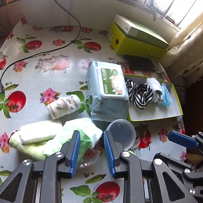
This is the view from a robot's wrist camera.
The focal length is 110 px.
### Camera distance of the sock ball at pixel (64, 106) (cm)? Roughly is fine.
24cm

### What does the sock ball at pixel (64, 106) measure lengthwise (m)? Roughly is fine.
0.08m

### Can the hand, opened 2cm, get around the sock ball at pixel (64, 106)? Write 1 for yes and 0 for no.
0

